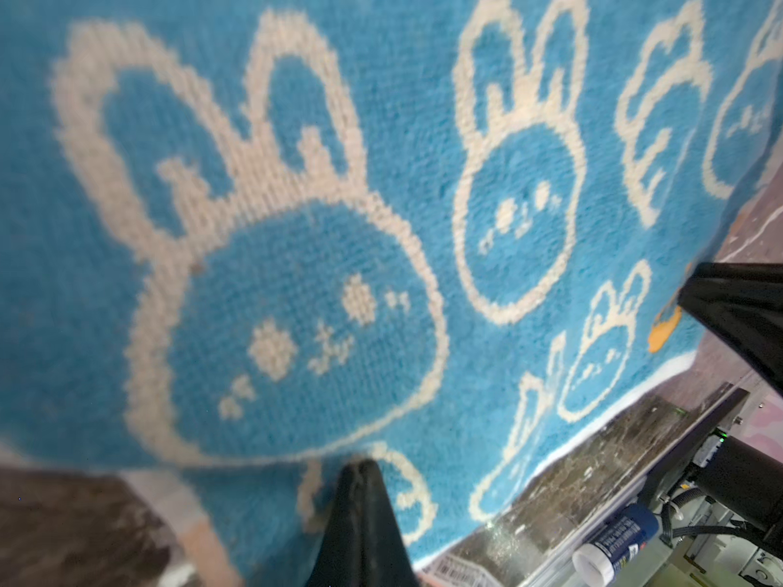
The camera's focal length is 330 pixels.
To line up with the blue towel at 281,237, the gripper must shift left.
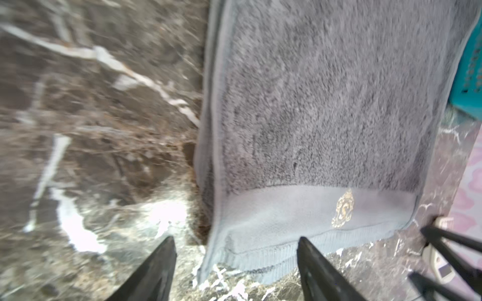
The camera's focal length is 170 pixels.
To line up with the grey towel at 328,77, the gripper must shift right.
